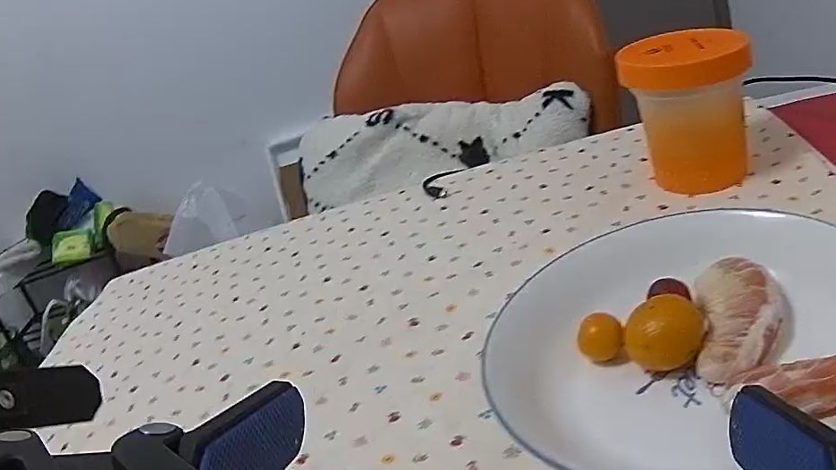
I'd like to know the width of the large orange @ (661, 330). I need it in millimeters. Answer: Probably around 38 millimeters.
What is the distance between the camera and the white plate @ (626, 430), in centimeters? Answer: 29.3 centimeters or so.
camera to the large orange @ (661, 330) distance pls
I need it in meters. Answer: Approximately 0.305 meters.
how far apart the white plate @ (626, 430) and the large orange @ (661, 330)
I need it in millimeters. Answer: Approximately 49 millimeters.
